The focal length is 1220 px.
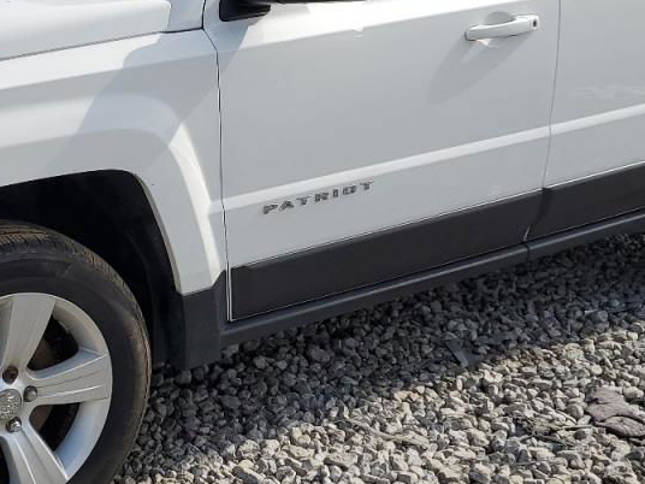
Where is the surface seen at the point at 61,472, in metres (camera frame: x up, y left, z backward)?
(-0.58, 0.66, -3.09)

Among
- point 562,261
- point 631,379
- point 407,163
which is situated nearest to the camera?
point 407,163

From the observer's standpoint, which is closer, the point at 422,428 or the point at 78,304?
the point at 78,304

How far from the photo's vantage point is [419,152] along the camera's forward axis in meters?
3.62

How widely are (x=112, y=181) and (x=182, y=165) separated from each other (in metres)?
0.18

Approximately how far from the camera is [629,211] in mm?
4459

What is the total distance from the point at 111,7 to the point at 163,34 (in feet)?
0.49

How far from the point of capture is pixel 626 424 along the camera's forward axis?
13.0 ft

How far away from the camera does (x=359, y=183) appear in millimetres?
3500

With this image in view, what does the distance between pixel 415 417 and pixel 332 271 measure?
0.64m

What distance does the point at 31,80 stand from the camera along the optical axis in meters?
2.79

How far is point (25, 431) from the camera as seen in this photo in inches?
119

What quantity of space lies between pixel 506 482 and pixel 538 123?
111 centimetres

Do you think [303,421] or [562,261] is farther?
[562,261]

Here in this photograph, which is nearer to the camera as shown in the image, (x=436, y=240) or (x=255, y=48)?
(x=255, y=48)

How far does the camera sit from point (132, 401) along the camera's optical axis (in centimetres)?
316

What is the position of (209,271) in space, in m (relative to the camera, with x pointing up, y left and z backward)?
(-0.08, 0.30, -3.22)

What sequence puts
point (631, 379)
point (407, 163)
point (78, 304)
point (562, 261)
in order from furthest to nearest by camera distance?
1. point (562, 261)
2. point (631, 379)
3. point (407, 163)
4. point (78, 304)

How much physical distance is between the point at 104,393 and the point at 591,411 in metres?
1.69

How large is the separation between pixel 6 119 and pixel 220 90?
60cm

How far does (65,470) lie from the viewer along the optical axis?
3104mm

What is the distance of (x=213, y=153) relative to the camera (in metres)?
3.15

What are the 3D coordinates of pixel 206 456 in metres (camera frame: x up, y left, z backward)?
(-0.63, 0.34, -3.64)
